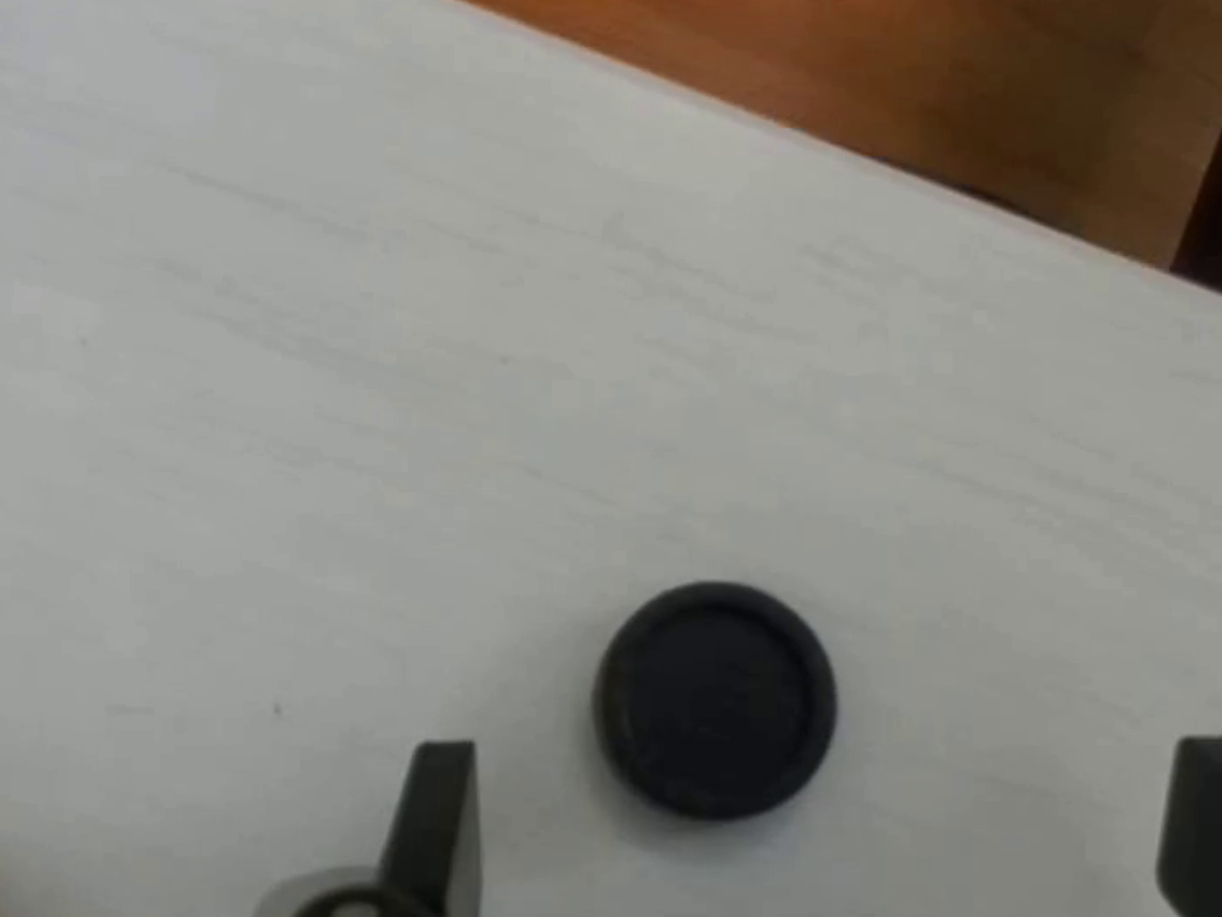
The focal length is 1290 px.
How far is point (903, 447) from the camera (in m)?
0.181
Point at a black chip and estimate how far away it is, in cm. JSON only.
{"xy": [716, 700], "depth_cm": 16.7}
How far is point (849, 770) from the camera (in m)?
0.172
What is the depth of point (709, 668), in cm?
16.8
